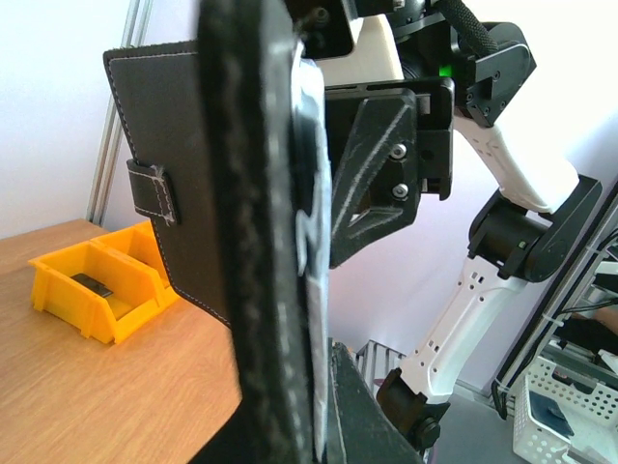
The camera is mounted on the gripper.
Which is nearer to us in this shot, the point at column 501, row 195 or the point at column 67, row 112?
the point at column 501, row 195
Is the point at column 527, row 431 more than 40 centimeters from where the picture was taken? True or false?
true
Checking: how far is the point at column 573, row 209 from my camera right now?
39.3 centimeters
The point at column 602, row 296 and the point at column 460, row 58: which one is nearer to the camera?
the point at column 460, row 58
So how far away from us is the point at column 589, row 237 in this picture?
68.9 centimeters
